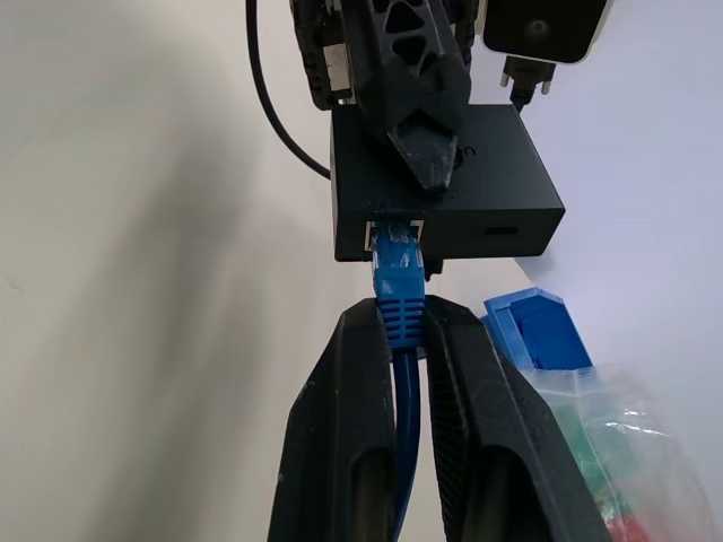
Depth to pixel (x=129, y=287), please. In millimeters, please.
211 mm
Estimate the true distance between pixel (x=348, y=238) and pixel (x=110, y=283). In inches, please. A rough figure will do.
6 in
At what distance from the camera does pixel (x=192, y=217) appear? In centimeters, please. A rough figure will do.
26 cm
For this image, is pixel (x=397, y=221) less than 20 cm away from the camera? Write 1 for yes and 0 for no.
1
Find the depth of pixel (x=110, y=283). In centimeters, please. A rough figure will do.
20 cm
